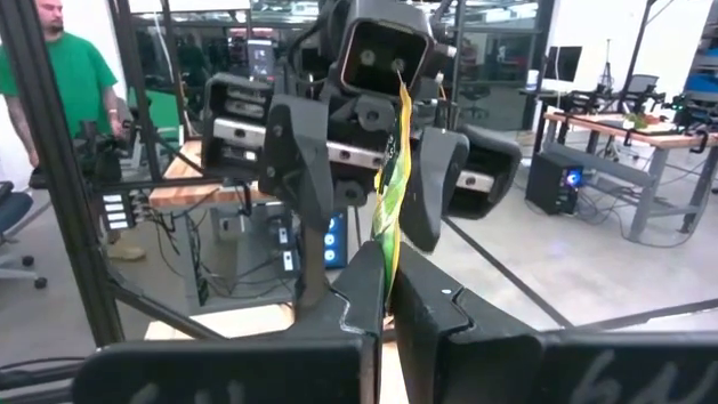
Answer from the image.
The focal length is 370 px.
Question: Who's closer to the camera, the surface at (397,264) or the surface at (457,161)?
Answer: The surface at (397,264).

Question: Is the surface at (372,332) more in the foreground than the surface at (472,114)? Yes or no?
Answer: Yes.

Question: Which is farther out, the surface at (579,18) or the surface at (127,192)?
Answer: The surface at (579,18).

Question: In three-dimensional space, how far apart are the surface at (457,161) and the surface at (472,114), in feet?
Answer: 18.9 ft.

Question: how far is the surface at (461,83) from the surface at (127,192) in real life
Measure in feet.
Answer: 15.9 ft.

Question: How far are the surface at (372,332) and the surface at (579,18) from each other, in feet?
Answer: 17.3 ft.

